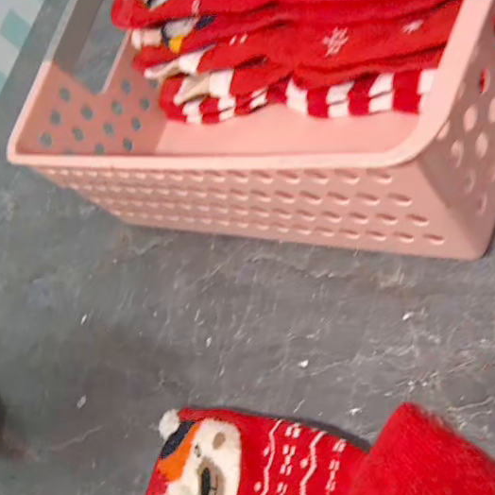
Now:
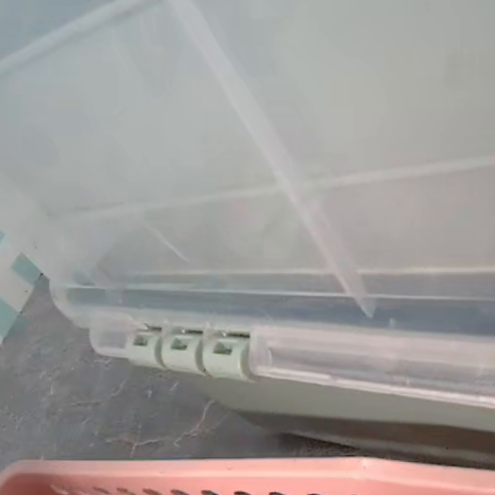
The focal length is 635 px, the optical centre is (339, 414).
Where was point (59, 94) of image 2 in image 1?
out of view
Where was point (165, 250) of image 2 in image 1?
out of view
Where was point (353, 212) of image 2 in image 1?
out of view
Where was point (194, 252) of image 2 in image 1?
out of view
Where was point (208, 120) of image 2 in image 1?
out of view
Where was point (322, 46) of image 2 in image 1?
out of view
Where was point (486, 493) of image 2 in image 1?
out of view
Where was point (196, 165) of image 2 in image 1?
out of view
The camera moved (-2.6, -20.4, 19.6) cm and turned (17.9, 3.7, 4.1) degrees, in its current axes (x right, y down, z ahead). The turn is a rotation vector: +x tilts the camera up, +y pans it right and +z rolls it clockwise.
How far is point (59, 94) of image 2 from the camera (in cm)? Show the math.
Match in image 1: out of view, so can't triangulate
Estimated depth: about 15.9 cm
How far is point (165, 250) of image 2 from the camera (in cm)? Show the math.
Match in image 1: out of view, so can't triangulate
Estimated depth: about 19.2 cm
